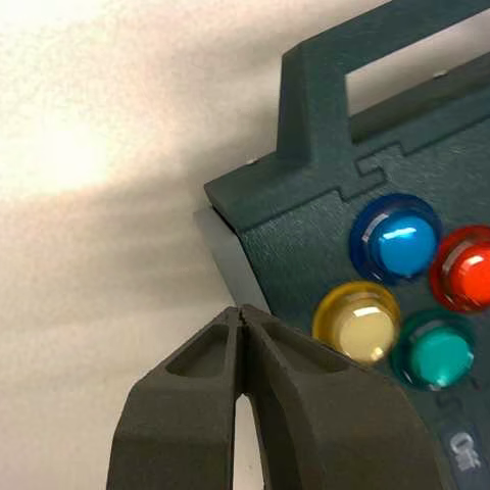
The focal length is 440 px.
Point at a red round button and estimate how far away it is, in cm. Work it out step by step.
Position in the image: (472, 273)
Endpoints: (472, 226), (472, 310)
Span in the image = 310 - 226 = 84 px
Real span ≈ 3.1 cm
Depth = focal length · real span / span in the image = 440 · 3.1 / 84 = 16.2 cm
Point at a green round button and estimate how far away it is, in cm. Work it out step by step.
Position in the image: (442, 354)
Endpoints: (418, 378), (462, 334)
Span in the image = √((462 - 418)² + (378 - 334)²) = 62 px
Real span ≈ 2.2 cm
Depth = focal length · real span / span in the image = 440 · 2.2 / 62 = 15.6 cm
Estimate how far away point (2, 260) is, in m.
0.223
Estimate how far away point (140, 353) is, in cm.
24.4
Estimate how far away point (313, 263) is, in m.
0.153
